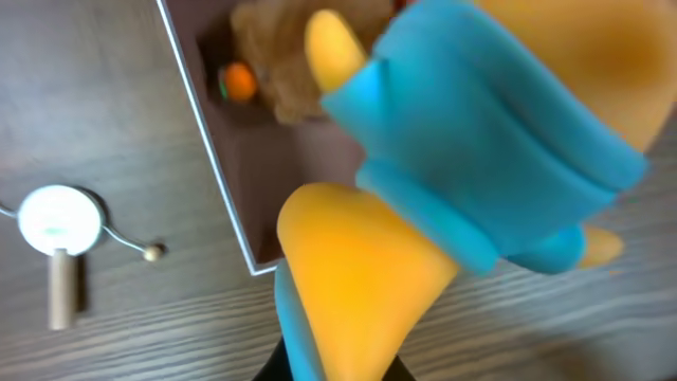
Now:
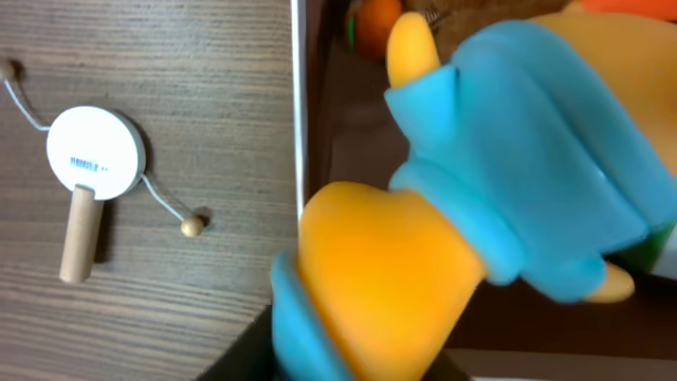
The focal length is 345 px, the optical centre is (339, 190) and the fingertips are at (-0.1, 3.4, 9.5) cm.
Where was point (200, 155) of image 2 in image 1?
[144, 199]
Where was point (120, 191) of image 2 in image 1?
[88, 243]
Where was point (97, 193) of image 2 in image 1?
[69, 250]
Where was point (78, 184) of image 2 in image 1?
[54, 248]
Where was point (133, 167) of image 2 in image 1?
[97, 222]
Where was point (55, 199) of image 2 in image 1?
[33, 269]
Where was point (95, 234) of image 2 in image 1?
[74, 286]
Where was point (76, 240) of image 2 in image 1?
[60, 292]
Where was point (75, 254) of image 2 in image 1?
[61, 303]
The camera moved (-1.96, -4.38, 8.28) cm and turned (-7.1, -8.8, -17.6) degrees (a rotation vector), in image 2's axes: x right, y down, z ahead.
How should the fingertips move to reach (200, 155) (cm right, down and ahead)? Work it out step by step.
In image 1: (144, 199)
Lens distortion: small
With the camera's turn undone = (144, 199) rotated by (7.1, 8.8, 17.6) degrees = (218, 109)
Disparity in y = 109 − 155 = -46 px
Pixels from centre = 109 − 190 = -81 px
Depth = (focal length × move down − pixels from centre × move ahead) ÷ disparity = (345 × (-4.38) − (-81) × 8.28) ÷ (-46) = (-1511.1 − (-670.68)) ÷ (-46) = -840.42 ÷ (-46) = 18.3 cm
Right of the camera = (x − centre x) × depth ÷ focal length = (200 − 339) × 18.3 ÷ 345 = -7.4 cm
Down from the camera = (y − centre y) × depth ÷ focal length = (155 − 190) × 18.3 ÷ 345 = -1.9 cm
Offset = (right, down, depth) − fingertips = (-7.4, -1.9, 18.3) − (-0.1, 3.4, 9.5) = (-7.3, -5.3, 8.8) cm
Is that point where the fingertips would close? no
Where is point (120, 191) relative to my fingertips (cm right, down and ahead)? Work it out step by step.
In image 1: (88, 243)
Lens distortion: small
With the camera's turn undone = (88, 243) rotated by (7.1, 8.8, 17.6) degrees = (163, 134)
Disparity in y = 134 − 191 = -57 px
Pixels from centre = 134 − 190 = -56 px
Depth = (focal length × move down − pixels from centre × move ahead) ÷ disparity = (345 × (-4.38) − (-56) × 8.28) ÷ (-57) = (-1511.1 − (-463.68)) ÷ (-57) = -1047.42 ÷ (-57) = 18.4 cm
Right of the camera = (x − centre x) × depth ÷ focal length = (120 − 339) × 18.4 ÷ 345 = -11.7 cm
Down from the camera = (y − centre y) × depth ÷ focal length = (191 − 190) × 18.4 ÷ 345 = 0.1 cm
Offset = (right, down, depth) − fingertips = (-11.7, 0.1, 18.4) − (-0.1, 3.4, 9.5) = (-11.6, -3.3, 8.9) cm
Is that point where the fingertips would close? no
